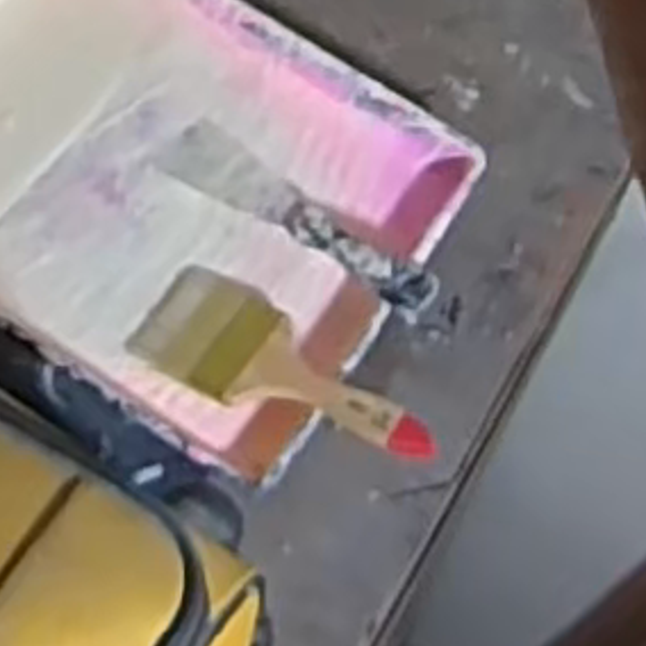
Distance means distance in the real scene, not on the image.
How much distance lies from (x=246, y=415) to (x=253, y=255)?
11.3cm

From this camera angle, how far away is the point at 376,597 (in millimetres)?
875

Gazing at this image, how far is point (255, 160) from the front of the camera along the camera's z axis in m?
0.964

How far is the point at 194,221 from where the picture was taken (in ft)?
3.125

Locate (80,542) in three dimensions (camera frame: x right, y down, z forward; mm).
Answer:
(-98, 89, 591)

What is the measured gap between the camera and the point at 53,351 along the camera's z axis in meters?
0.866

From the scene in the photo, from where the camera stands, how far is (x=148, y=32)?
1.025 m

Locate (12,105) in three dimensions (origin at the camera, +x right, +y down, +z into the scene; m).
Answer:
(-0.211, -0.148, 0.982)

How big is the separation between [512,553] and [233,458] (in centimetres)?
186.5

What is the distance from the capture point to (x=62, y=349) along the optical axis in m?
0.866

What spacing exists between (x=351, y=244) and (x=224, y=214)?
9.8 centimetres

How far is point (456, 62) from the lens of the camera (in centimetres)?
105.2

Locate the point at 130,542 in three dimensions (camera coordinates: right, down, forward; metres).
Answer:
(-0.078, 0.089, 0.598)

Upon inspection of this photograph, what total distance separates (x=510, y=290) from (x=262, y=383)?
0.196 metres

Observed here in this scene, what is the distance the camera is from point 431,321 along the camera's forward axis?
3.166ft

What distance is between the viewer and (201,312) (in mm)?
904
